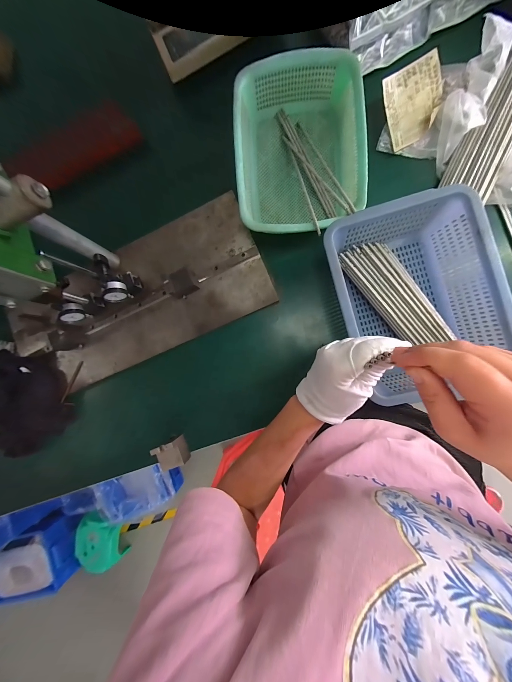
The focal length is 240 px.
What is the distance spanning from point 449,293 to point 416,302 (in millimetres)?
65

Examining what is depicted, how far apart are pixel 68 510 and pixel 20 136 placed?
1360 millimetres

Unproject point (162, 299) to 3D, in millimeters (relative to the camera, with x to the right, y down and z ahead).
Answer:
(-192, -85, 489)

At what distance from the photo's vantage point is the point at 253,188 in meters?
0.475

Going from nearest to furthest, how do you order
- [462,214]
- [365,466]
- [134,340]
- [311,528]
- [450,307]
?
[311,528] < [365,466] < [462,214] < [450,307] < [134,340]

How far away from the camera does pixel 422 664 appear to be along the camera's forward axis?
122mm

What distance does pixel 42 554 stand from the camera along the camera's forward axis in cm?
95.8

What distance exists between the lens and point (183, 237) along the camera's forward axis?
1.584 feet

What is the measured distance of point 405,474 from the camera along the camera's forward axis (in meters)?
0.278

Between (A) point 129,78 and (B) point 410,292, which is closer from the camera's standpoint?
(B) point 410,292

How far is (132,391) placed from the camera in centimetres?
52.1

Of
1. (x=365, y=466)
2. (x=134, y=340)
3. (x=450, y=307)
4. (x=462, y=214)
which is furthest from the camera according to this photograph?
(x=134, y=340)

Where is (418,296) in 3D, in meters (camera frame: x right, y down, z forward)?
(0.285, -0.079, 0.420)

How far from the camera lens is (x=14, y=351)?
0.503 metres

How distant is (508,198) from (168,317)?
2.153 feet

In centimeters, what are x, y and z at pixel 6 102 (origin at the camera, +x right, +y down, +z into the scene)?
(-57.4, -55.2, 55.2)

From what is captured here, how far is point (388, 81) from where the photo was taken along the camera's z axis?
402 mm

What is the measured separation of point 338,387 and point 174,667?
8.26 inches

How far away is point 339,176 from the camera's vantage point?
1.531 feet

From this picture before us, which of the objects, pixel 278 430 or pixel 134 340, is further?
pixel 134 340

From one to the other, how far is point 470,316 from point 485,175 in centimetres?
24.5

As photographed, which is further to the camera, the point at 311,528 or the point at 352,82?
the point at 352,82

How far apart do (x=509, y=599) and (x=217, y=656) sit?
17.0 cm
